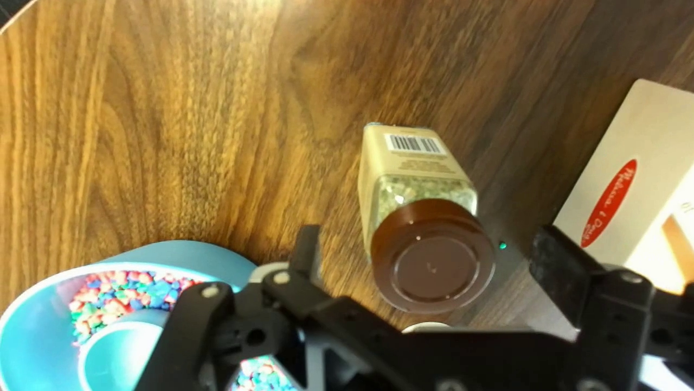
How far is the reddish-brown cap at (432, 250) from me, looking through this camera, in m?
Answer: roughly 0.139 m
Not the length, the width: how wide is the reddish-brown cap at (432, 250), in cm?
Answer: roughly 4.3 cm
